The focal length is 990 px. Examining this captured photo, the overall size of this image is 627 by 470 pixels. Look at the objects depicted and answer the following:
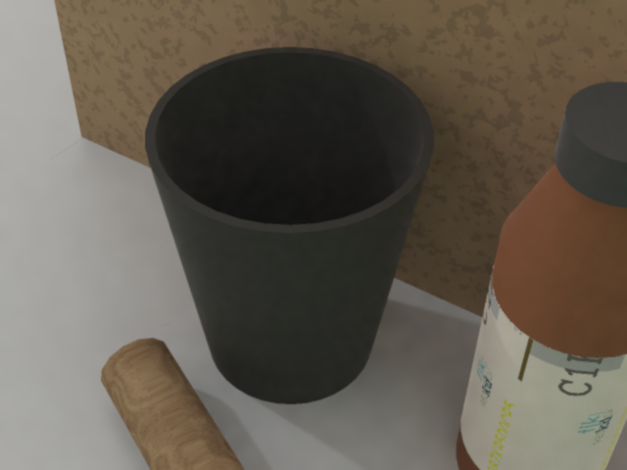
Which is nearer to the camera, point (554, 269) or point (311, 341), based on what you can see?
point (554, 269)

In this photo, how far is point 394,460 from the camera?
325 millimetres

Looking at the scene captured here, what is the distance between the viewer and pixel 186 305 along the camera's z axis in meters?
0.370

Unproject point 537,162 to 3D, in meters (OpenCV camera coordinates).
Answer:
(0.070, -0.023, 0.308)

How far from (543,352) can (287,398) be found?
0.109m

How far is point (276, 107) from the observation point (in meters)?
0.331

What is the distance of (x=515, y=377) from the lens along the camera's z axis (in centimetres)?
26.7

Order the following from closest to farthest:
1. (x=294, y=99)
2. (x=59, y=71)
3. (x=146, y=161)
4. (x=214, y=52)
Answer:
(x=294, y=99) → (x=214, y=52) → (x=146, y=161) → (x=59, y=71)

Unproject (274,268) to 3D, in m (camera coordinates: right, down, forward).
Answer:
(-0.011, 0.009, 0.275)

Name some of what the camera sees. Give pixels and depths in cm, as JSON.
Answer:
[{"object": "cup", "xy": [289, 170], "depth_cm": 34.7}]

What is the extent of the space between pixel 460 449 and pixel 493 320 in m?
0.068

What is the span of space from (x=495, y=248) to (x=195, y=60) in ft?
0.424

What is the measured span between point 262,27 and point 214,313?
3.93 inches

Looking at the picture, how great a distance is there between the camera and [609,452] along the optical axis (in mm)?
295

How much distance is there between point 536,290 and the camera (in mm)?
244

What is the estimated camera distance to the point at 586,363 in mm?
251

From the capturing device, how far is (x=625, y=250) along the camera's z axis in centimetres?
23.1

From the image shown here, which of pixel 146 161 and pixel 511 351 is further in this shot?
pixel 146 161
